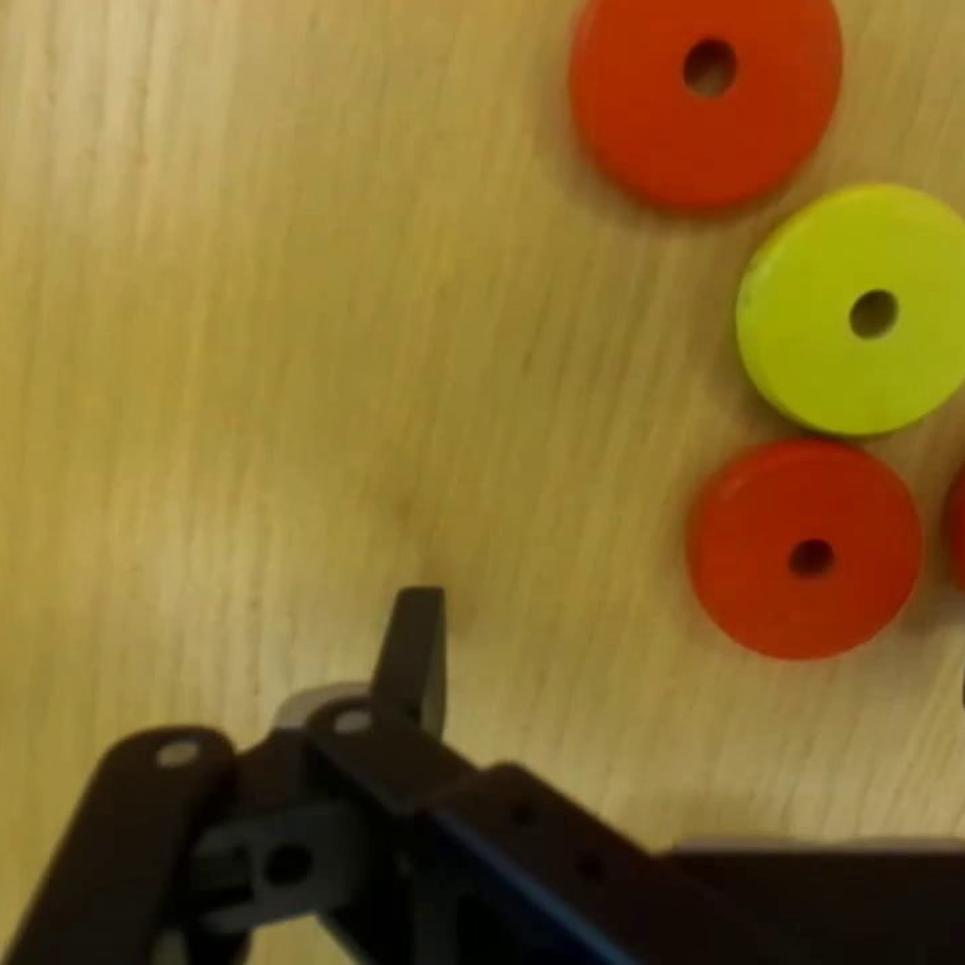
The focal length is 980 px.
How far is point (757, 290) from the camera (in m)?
0.14
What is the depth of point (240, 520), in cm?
16.1
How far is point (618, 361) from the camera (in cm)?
15.4
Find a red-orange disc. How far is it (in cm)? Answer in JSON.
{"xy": [804, 524], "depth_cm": 15.3}
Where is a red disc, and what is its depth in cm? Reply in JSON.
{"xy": [702, 78], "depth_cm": 13.6}
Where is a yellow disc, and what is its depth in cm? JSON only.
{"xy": [863, 306], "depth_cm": 14.7}
